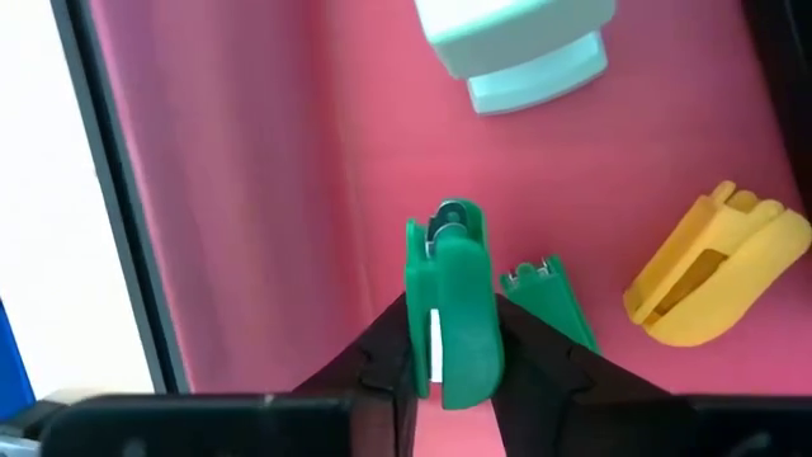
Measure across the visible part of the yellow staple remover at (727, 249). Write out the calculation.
Physical span ≈ 3.8 cm
Opposite edges: (648, 332), (774, 200)
Span in the image = sqrt((774 - 648)^2 + (332 - 200)^2) = 182 px
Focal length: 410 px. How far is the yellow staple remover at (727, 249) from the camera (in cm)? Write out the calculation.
Distance from the camera = focal length * physical span / span in the image = 410 * 3.8 / 182 = 8.6 cm
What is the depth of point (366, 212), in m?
0.132
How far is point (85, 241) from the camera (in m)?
0.175
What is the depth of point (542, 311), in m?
0.113
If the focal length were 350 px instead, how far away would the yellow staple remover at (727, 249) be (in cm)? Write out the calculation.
Distance from the camera = focal length * physical span / span in the image = 350 * 3.8 / 182 = 7.3 cm
